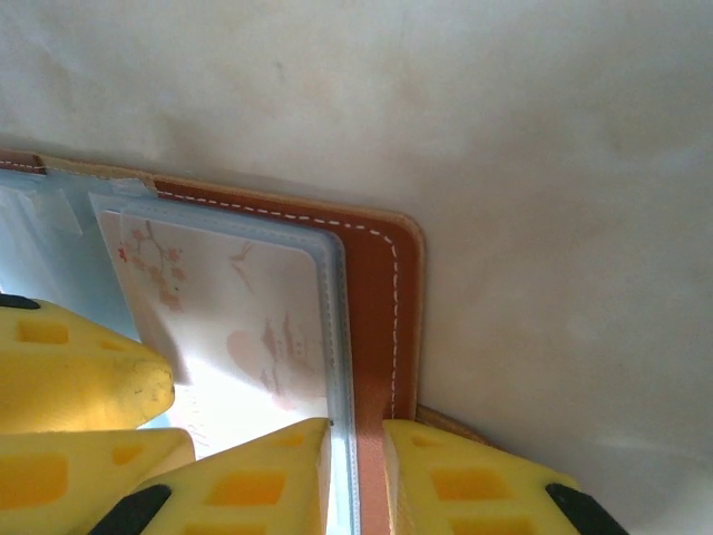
Which is further into the scene, the spot at pixel (33, 122) or the spot at pixel (548, 243)? Answer: spot at pixel (33, 122)
Which has the larger depth value, the spot at pixel (15, 314) or the spot at pixel (556, 322)? Answer: spot at pixel (15, 314)
Which of these two is further from the camera: the spot at pixel (679, 458), the spot at pixel (13, 155)? Answer: spot at pixel (13, 155)
Let me know whether the spot at pixel (501, 323) is farther from the camera than 1 inch. Return a boolean. Answer: True
How far is the spot at pixel (548, 243) away from the spot at pixel (15, 314), in inches? Leave out the unit. Answer: 4.5
how far is it the spot at pixel (13, 155) to the spot at pixel (501, 323)
I need it in inches. Leave out the unit. Answer: 5.2
